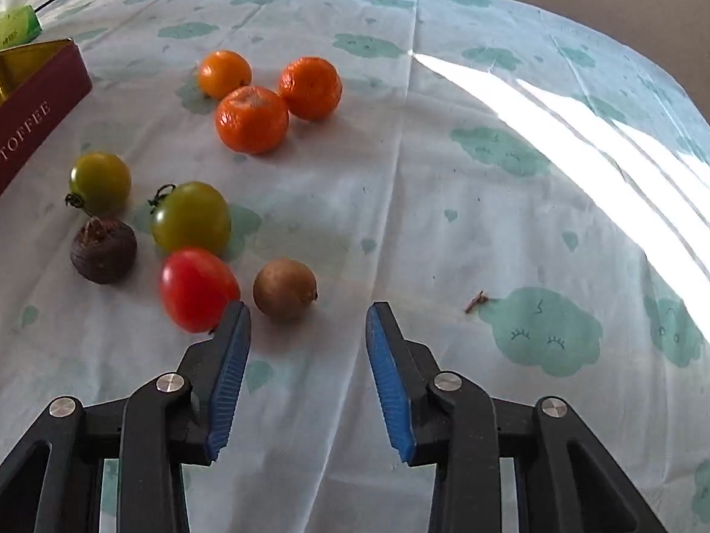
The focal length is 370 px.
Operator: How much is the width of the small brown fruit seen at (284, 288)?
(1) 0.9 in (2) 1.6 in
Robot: (1) 0.9 in
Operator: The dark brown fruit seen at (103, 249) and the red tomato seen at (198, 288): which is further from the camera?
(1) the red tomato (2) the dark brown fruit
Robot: (2) the dark brown fruit
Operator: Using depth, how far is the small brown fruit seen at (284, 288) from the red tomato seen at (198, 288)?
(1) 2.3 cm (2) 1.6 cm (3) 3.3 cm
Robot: (3) 3.3 cm
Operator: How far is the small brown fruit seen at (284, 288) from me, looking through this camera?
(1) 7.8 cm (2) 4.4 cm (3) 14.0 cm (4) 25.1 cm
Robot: (3) 14.0 cm
